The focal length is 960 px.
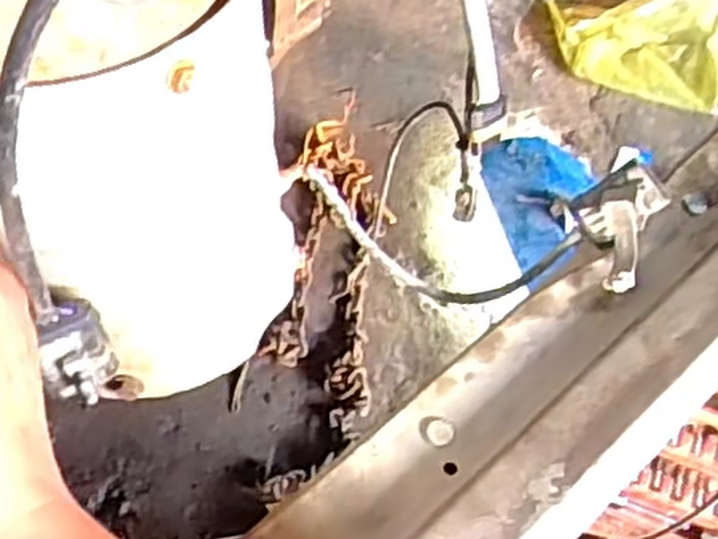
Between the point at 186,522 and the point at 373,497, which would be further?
the point at 186,522

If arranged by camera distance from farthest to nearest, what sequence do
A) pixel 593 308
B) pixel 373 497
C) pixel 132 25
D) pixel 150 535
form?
1. pixel 150 535
2. pixel 593 308
3. pixel 373 497
4. pixel 132 25

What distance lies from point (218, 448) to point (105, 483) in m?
0.115

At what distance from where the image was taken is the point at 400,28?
49.32 inches

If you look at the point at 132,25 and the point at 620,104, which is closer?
the point at 132,25

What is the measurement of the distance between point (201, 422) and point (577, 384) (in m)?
0.602

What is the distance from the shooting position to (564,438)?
1.469 feet

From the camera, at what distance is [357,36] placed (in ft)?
4.127

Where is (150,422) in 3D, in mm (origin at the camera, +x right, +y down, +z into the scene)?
(-216, 159, 997)

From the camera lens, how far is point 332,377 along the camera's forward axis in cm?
99.9

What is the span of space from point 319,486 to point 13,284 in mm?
193

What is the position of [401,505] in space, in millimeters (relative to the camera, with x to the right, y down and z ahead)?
(20, 111, 451)

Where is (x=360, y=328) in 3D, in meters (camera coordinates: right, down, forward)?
(0.001, 0.064, 1.034)

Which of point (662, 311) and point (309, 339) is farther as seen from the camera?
point (309, 339)

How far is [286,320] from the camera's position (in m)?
1.034

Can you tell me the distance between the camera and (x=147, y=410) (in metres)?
1.001

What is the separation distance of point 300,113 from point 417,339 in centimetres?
34.7

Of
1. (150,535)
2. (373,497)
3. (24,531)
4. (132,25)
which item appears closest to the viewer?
(24,531)

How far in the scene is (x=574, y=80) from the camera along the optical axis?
1.217m

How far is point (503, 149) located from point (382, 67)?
20.4cm

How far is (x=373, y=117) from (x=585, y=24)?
31.3cm

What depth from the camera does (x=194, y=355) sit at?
433mm

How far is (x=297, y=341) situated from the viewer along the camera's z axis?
40.49 inches
